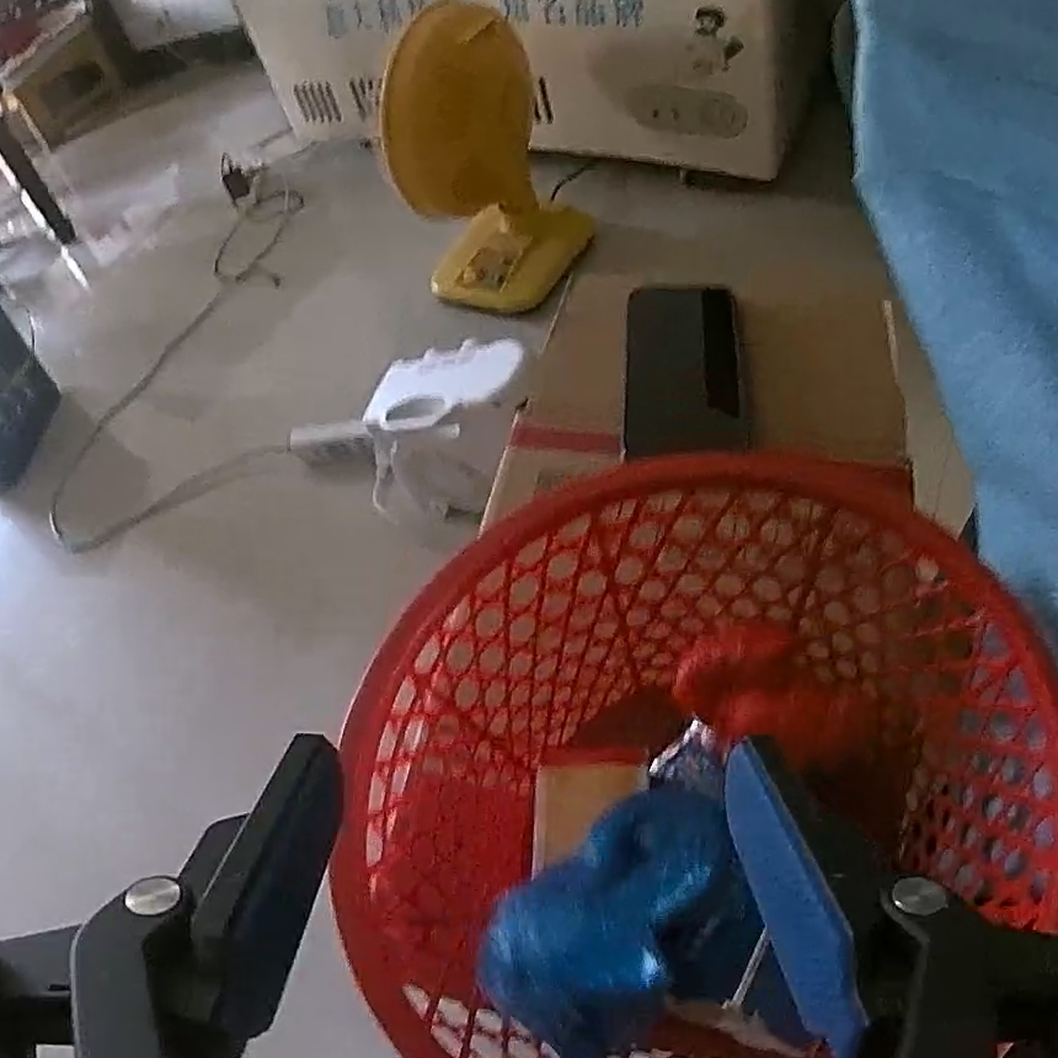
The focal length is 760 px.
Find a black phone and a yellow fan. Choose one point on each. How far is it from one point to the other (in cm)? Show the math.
Black phone: at (685, 369), depth ~ 43.8 cm
Yellow fan: at (464, 129), depth ~ 92.3 cm
Difference across the image ~ 50.7 cm
Depth difference = 92.3 - 43.8 = 48.5 cm
Straight-line distance = sqrt(difference across the image**2 + depth difference**2) = sqrt(50.7**2 + 48.5**2) = 70.2 cm
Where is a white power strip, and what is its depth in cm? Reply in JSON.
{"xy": [335, 445], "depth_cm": 102.3}
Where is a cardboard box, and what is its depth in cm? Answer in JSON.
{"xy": [815, 375], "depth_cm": 43.8}
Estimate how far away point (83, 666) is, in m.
0.973
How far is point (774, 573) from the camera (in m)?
0.284
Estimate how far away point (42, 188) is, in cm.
151.1
